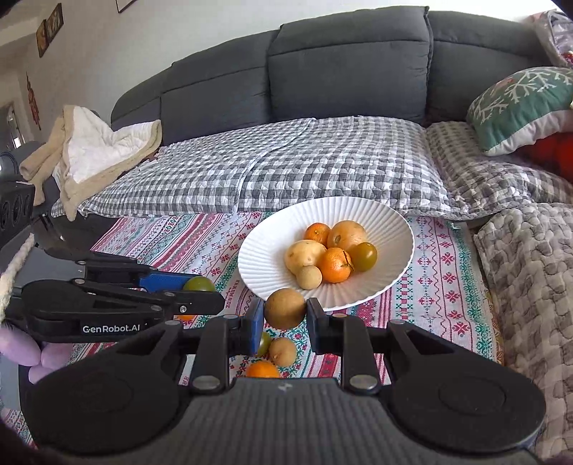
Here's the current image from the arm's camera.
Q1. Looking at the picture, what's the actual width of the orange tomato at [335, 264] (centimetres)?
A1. 3.5 cm.

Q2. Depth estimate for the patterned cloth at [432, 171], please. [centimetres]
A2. 41.9 cm.

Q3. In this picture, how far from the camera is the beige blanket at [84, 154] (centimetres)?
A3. 101.1 cm.

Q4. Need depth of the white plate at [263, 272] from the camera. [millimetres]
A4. 314 mm.

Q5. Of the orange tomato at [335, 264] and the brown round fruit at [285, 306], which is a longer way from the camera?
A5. The orange tomato.

